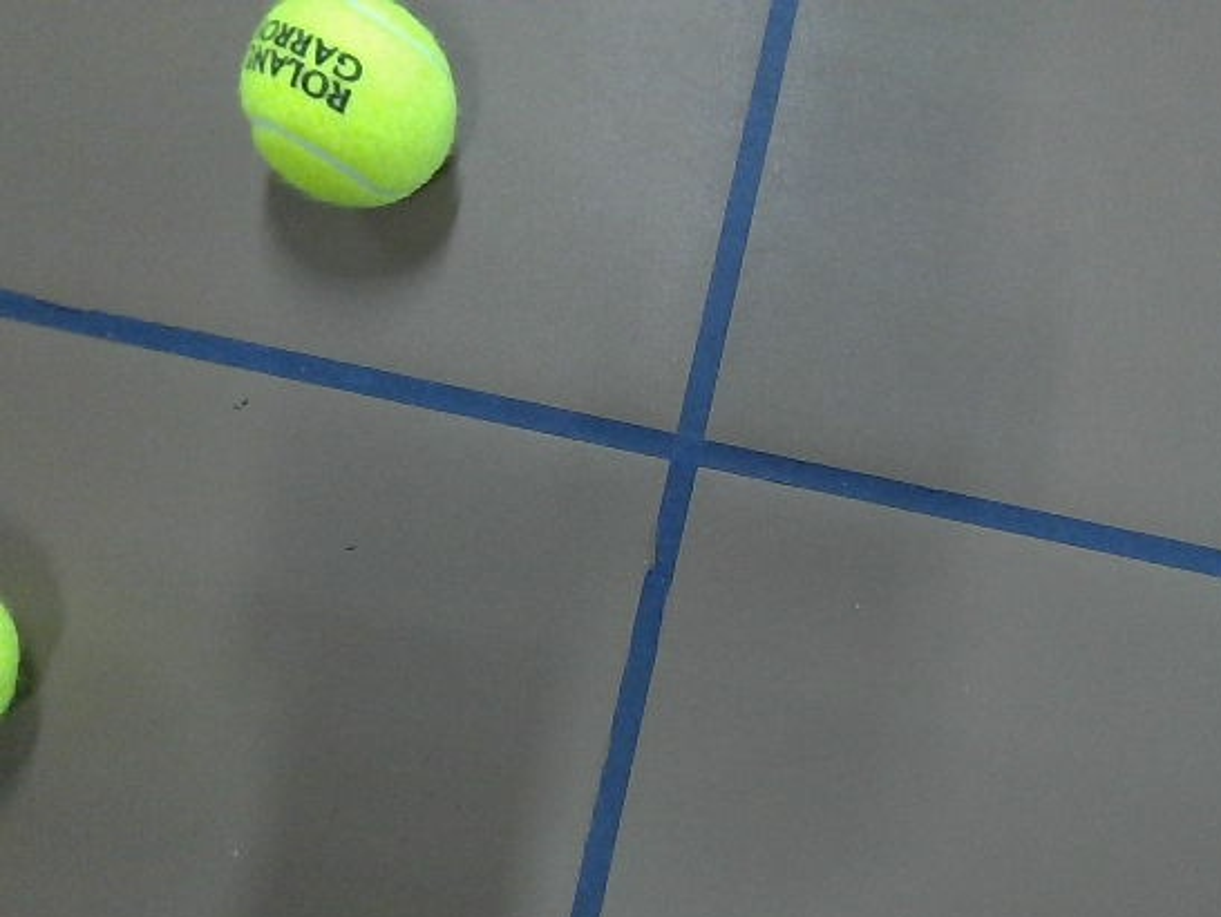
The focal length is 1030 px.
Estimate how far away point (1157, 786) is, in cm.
37.5
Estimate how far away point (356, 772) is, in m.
0.36
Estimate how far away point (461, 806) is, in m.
0.36
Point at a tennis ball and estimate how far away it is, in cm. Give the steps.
Position in the image: (345, 79)
Opposite edges: (242, 104), (457, 104)
Apparent size = 457 - 242 = 215 px
Actual size ≈ 6.6 cm
Distance from the camera = focal length * actual size / apparent size = 1030 * 6.6 / 215 = 31.6 cm
